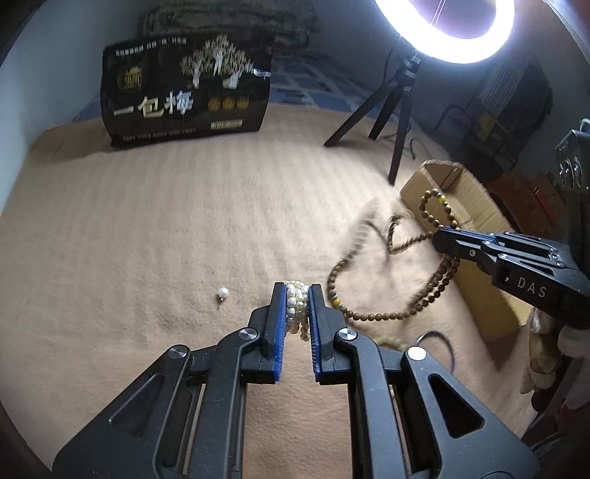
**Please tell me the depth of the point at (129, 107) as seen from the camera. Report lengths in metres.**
Depth: 0.197 m.

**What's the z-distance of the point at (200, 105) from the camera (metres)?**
Roughly 0.247 m.

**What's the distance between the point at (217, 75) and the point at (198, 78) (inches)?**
Somewhere around 1.0 in.

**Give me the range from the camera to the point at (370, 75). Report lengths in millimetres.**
Somewhere near 1300 mm.

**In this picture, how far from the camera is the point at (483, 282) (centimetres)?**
Depth: 19.2 cm.

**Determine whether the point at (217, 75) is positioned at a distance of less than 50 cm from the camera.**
Yes.

